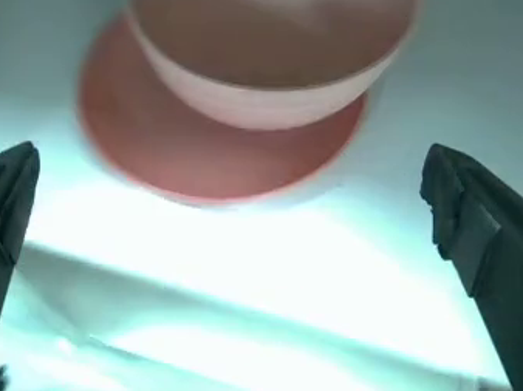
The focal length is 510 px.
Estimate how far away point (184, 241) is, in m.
0.24
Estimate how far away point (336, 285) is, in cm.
22.7
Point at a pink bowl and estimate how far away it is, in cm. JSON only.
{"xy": [274, 0], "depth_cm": 27.3}
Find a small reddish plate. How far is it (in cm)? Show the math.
Location: (209, 163)
Endpoints: (81, 87), (326, 164)
Size in the image = √((326 - 81)² + (164 - 87)²) = 257 px
Real size ≈ 13.6 cm
Depth = focal length × real size / size in the image = 510 × 13.6 / 257 = 27.0 cm
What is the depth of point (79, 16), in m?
0.31
